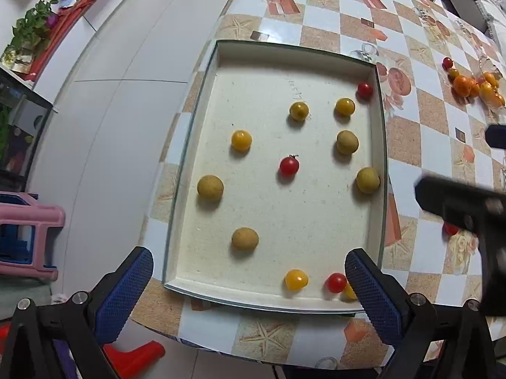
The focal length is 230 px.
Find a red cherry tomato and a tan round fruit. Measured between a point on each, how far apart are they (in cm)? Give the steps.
Red cherry tomato: at (336, 282), depth ≈ 20.5 cm
Tan round fruit: at (211, 187), depth ≈ 22.2 cm
Gap across the image ≈ 15.6 cm
Depth gap = 22.2 - 20.5 = 1.7 cm
Distance = √(gap across the image² + depth gap²) = √(15.6² + 1.7²) = 15.7 cm
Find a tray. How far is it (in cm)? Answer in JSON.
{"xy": [309, 221], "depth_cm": 23.3}
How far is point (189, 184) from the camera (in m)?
0.244
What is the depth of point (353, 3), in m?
0.311
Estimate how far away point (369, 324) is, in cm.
20.5
